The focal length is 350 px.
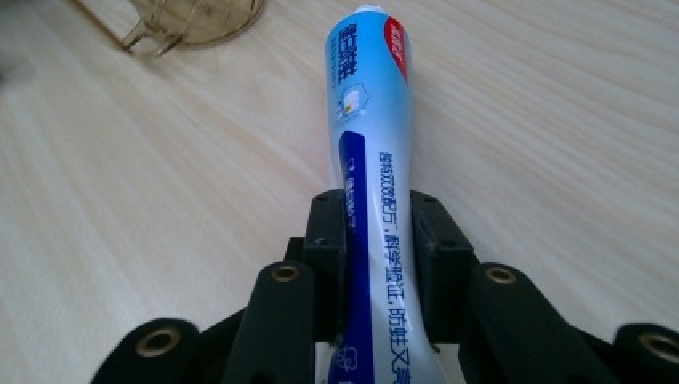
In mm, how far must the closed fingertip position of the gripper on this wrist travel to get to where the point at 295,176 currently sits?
48

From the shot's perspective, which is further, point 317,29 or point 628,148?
point 317,29

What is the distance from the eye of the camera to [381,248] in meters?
0.083

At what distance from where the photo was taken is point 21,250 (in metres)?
0.146

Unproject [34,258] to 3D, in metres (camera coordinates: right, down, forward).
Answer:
(-0.126, 0.028, 0.143)

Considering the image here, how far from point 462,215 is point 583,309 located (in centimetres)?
5.0

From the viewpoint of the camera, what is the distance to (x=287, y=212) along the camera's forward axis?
0.466 feet

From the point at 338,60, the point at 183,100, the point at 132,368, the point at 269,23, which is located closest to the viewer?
the point at 132,368

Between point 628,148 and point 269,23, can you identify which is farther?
point 269,23

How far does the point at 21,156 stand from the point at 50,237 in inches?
2.17

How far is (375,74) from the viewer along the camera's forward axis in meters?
0.109

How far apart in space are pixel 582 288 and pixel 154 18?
0.736 ft

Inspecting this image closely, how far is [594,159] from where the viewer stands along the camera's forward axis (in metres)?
0.140

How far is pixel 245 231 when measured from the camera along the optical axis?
140 millimetres

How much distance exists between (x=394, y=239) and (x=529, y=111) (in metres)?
0.111

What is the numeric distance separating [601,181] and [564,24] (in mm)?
92

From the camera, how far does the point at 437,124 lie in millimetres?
155

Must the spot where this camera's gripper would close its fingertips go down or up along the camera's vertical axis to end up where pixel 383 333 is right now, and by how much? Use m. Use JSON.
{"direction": "down", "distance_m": 0.024}

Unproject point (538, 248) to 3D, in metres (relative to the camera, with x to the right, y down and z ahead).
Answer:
(0.073, 0.021, 0.126)

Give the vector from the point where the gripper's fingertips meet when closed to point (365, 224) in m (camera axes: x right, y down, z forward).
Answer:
(-0.002, 0.002, -0.027)

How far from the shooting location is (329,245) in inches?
2.90

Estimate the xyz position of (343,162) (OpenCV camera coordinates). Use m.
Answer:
(0.001, -0.008, 0.098)

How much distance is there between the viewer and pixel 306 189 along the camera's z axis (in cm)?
14.6

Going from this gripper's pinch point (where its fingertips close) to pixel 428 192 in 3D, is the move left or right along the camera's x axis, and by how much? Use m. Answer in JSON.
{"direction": "right", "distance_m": 0.027}

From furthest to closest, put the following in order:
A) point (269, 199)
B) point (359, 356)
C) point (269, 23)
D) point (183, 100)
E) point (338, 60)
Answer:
point (269, 23) > point (183, 100) > point (269, 199) > point (338, 60) > point (359, 356)

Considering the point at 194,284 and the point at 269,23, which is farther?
the point at 269,23

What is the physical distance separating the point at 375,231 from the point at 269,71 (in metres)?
0.128
